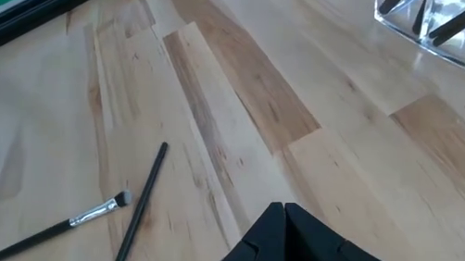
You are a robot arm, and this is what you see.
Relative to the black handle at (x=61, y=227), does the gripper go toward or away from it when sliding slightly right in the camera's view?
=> away from
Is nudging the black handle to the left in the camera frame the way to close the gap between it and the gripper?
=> no
